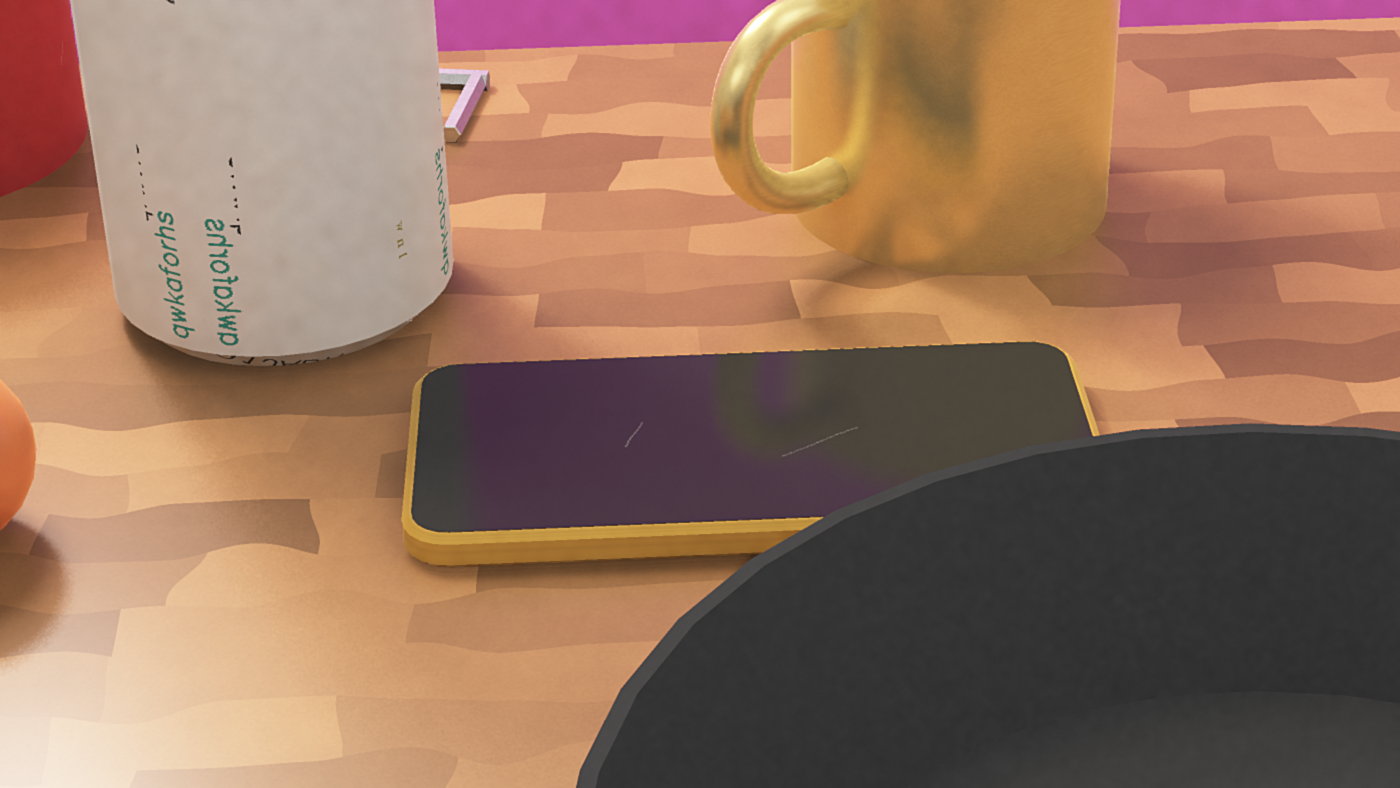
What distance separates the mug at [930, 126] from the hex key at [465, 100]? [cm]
About 15.2 cm, straight-line.
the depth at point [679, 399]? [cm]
Estimated at 57.2 cm.
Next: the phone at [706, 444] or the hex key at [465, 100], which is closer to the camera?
I'd say the phone.
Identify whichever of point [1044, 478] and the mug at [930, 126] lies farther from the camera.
That would be the mug at [930, 126].
